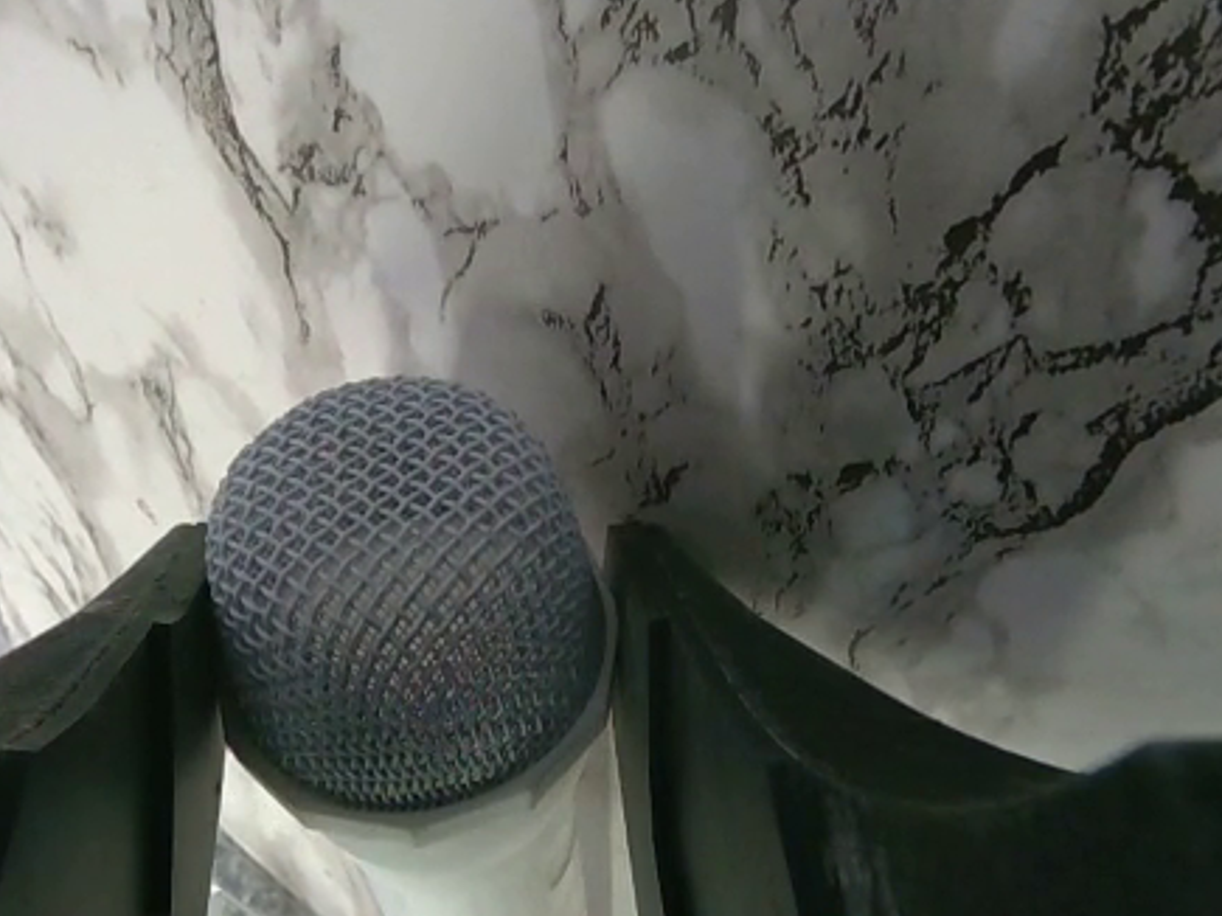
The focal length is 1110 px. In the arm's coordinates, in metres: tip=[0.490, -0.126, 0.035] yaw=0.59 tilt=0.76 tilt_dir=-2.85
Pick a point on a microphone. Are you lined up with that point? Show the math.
Microphone: at (408, 599)
Spot straight below the gripper: (529, 477)
Error right in the image ≈ 0.018 m, ignoring height (the point only appears left of the landing spot because of the viewpoint)
Error up in the image ≈ 0.021 m, ignoring height (the point only appears below the landing spot because of the viewpoint)
Image right, in the arm's axes = (cos(yaw), sin(yaw)) = (cos(0.59), sin(0.59)) = (0.831, 0.556)
Image up, in the arm's axes = (-sin(yaw), cos(yaw)) = (-0.556, 0.831)
Move = error right · image right + error up · image up = 0.018 · (0.831, 0.556) + 0.021 · (-0.556, 0.831) = (0.003, 0.027) m
New position = tip + move = (0.490, -0.126) + (0.003, 0.027) = (0.493, -0.099) m
Distance to move = √(0.003² + 0.027²) = 0.027 m
Lined up (within 0.02 m)? 0.027 ≥ 0.02, so no
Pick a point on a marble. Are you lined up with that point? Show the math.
Marble: at (846, 119)
Spot straight below the gripper: (529, 477)
Error right in the image ≈ 0.037 m
Error up in the image ≈ 0.066 m
Image right, in the arm's axes = (cos(yaw), sin(yaw)) = (cos(0.59), sin(0.59)) = (0.831, 0.556)
Image up, in the arm's axes = (-sin(yaw), cos(yaw)) = (-0.556, 0.831)
Move = error right · image right + error up · image up = 0.037 · (0.831, 0.556) + 0.066 · (-0.556, 0.831) = (-0.006, 0.075) m
New position = tip + move = (0.490, -0.126) + (-0.006, 0.075) = (0.484, -0.051) m
Distance to move = √((-0.006)² + 0.075²) = 0.075 m
Lined up (within 0.02 m)? 0.075 ≥ 0.02, so no
